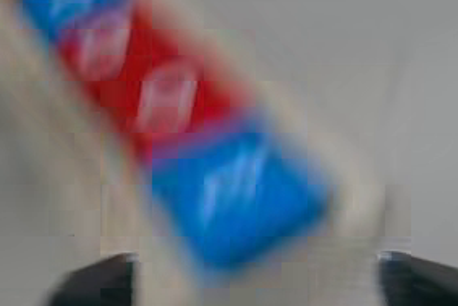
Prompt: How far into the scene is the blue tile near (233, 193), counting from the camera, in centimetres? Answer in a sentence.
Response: The z-distance from the camera to the blue tile near (233, 193) is 13.9 cm.

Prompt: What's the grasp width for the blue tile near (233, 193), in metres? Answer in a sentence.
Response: The true width of the blue tile near (233, 193) is 0.031 m.

